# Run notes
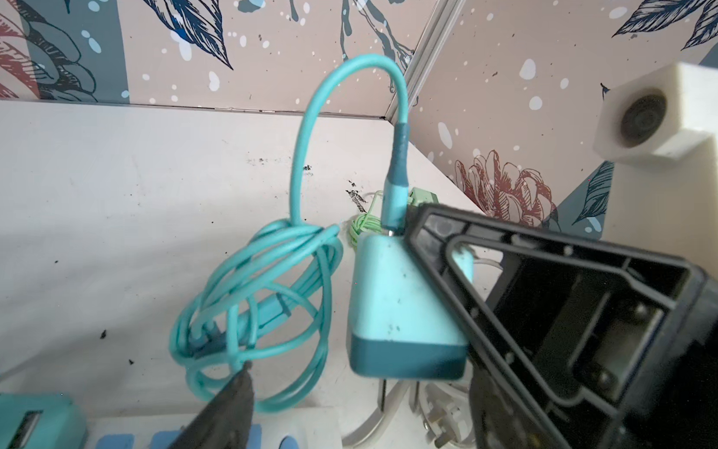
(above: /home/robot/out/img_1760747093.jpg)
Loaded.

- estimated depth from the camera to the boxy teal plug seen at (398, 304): 4 in
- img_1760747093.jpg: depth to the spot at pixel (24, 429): 5 in
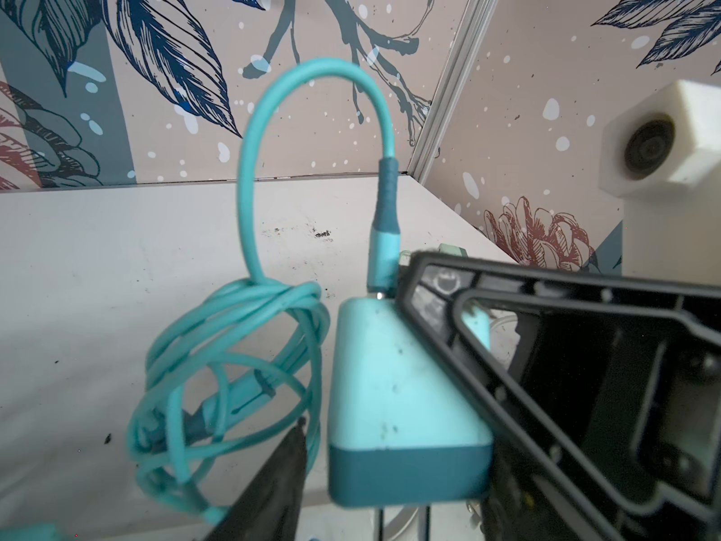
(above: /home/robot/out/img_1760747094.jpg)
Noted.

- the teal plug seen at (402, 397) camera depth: 3 in
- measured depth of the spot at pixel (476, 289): 3 in
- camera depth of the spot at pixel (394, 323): 3 in
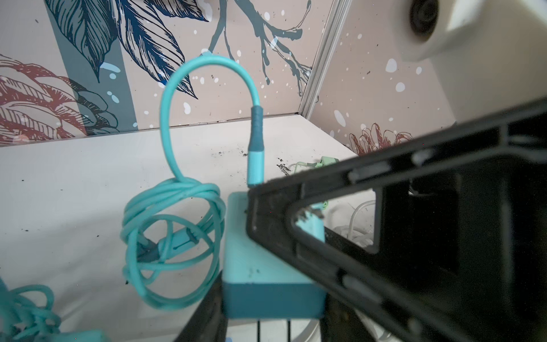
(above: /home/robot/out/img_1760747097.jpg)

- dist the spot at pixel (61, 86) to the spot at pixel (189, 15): 10 in
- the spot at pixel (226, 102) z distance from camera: 22 in
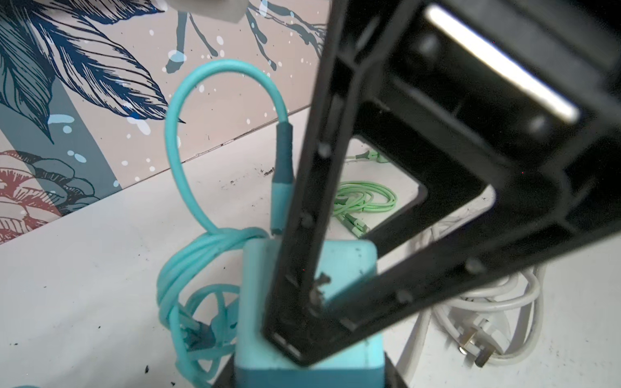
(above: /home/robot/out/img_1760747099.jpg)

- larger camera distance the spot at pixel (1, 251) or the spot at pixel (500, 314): The spot at pixel (1, 251)
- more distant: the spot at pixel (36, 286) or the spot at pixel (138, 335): The spot at pixel (36, 286)
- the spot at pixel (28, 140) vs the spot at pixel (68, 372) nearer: The spot at pixel (68, 372)
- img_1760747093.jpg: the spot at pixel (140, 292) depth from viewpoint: 9 in
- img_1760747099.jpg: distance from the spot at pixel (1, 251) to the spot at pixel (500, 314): 22 in
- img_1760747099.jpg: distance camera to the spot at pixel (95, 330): 10 in
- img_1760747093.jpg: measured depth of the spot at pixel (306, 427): 8 in
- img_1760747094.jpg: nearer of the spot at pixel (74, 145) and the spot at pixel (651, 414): The spot at pixel (651, 414)
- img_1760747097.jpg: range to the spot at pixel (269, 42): 21 in
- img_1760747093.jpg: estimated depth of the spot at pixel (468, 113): 26 in
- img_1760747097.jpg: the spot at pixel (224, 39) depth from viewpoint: 18 in
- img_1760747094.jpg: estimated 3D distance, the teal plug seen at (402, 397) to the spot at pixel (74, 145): 19 in
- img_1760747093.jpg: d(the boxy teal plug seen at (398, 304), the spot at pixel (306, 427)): 6 in
